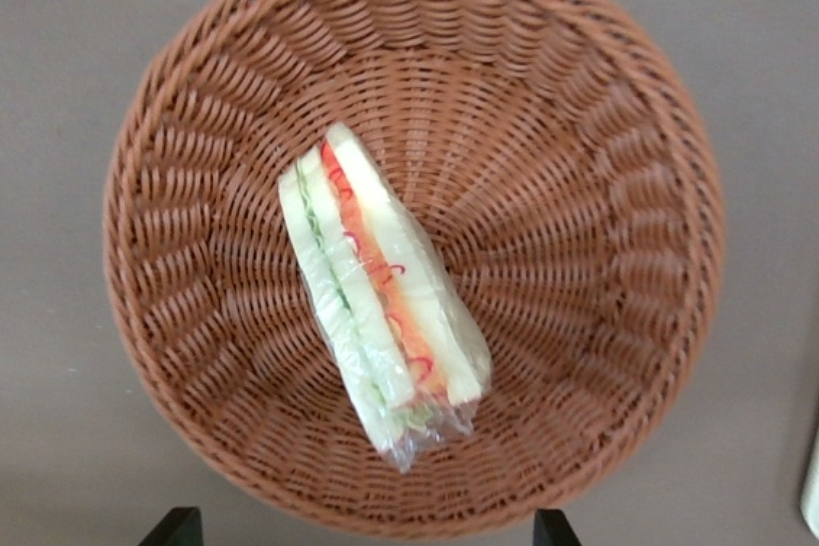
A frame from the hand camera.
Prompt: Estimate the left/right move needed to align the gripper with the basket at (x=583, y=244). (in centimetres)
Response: right 10 centimetres

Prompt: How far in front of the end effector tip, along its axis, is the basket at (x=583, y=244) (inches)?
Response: 6 inches

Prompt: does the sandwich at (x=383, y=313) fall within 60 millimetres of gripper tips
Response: no

